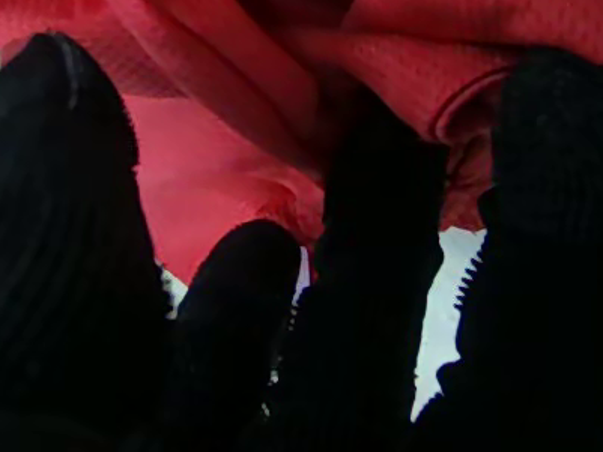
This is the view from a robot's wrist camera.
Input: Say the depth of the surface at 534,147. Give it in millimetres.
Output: 107 millimetres.
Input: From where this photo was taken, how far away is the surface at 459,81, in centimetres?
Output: 11.7 centimetres.
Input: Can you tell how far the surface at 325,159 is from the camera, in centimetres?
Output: 14.6 centimetres.
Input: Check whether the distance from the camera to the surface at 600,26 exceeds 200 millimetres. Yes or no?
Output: No.
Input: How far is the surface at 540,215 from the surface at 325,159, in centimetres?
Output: 4.7 centimetres.
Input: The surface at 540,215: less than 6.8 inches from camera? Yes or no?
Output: Yes.
